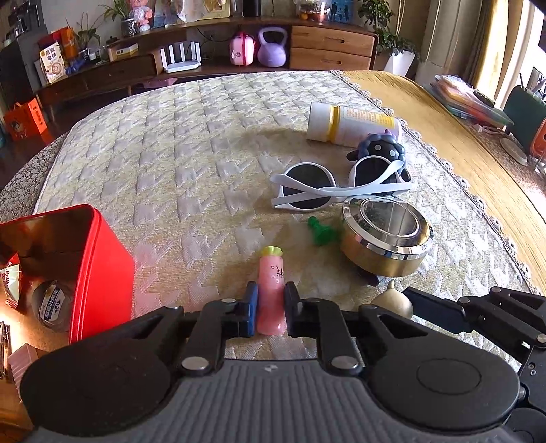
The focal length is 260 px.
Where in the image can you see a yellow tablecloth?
(461, 136)

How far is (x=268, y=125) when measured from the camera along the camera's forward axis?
30.1cm

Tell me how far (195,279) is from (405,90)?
53.5cm

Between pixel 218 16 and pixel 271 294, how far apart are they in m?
1.771

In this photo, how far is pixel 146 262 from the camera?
18.1 centimetres

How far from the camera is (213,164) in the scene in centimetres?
25.2

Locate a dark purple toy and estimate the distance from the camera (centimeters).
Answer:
(379, 148), 21.0 centimeters

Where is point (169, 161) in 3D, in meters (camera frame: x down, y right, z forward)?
(-0.071, -0.108, 0.256)

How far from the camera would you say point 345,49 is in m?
1.183

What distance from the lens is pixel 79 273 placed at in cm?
10.5

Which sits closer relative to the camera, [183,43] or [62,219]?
[62,219]

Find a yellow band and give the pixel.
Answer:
(334,124)

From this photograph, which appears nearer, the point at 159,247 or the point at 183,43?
the point at 159,247

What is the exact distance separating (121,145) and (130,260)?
0.191 metres

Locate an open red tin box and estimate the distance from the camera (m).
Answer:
(98, 269), 0.123 m

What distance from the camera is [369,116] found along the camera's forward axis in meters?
0.242

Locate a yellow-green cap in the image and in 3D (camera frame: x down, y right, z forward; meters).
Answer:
(272, 251), at (0.016, 0.001, 0.169)

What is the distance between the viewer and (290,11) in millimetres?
1233

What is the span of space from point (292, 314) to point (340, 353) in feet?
0.120

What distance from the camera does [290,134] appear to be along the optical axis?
0.288m

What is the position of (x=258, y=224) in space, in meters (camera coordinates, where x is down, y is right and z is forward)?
(-0.003, -0.009, 0.206)

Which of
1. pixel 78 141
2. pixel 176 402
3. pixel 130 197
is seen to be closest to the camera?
pixel 176 402
